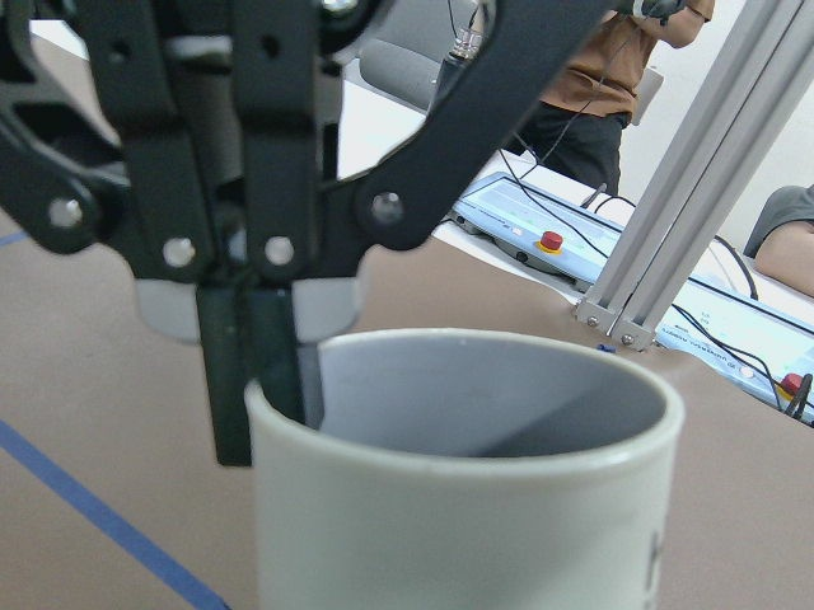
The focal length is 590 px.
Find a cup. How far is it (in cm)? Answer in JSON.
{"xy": [485, 469], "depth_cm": 8.5}
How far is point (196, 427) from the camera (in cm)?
33.2
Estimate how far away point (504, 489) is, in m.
0.085
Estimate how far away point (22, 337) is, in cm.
35.2
